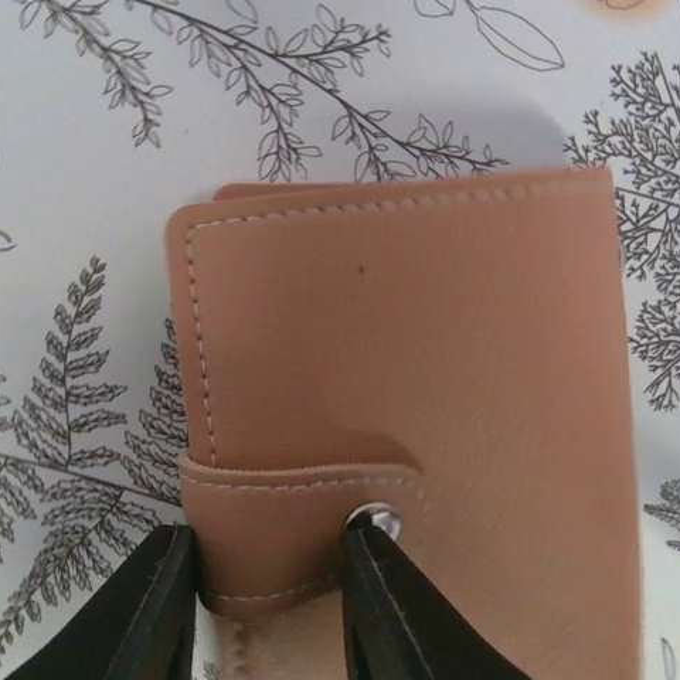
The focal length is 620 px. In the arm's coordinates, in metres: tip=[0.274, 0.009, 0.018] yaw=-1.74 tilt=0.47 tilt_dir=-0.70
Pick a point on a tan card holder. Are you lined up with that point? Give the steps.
Tan card holder: pixel (400, 310)
Where the gripper would land: (270, 559)
Gap right in the image ≈ 0.020 m
Gap up in the image ≈ 0.038 m
Image right, in the arm's axes = (cos(yaw), sin(yaw)) = (cos(-1.74), sin(-1.74)) = (-0.168, -0.986)
Image up, in the arm's axes = (-sin(yaw), cos(yaw)) = (0.986, -0.168)
Move = gap right × image right + gap up × image up = 0.020 × (-0.168, -0.986) + 0.038 × (0.986, -0.168) = (0.034, -0.026) m
New position = tip + move = (0.274, 0.009) + (0.034, -0.026) = (0.308, -0.017) m
Distance to move = √(0.034² + (-0.026)²) = 0.043 m
Lined up (within 0.02 m)? 0.043 ≥ 0.02, so no
